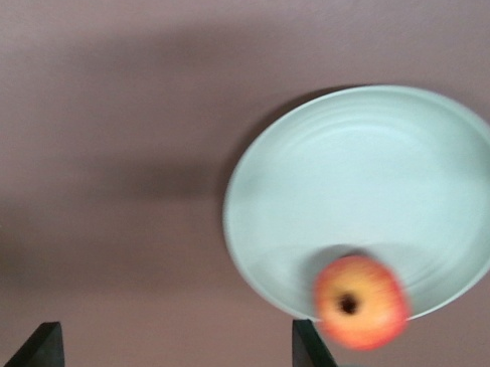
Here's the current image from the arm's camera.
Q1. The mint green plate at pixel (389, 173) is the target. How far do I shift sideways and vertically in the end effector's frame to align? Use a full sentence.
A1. To line the gripper up with the mint green plate at pixel (389, 173) in its own frame, it should move 169 millimeters right and 51 millimeters up.

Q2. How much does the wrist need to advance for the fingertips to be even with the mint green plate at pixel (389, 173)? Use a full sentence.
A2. The remaining forward travel before the fingers are even with the mint green plate at pixel (389, 173) is 167 millimeters.

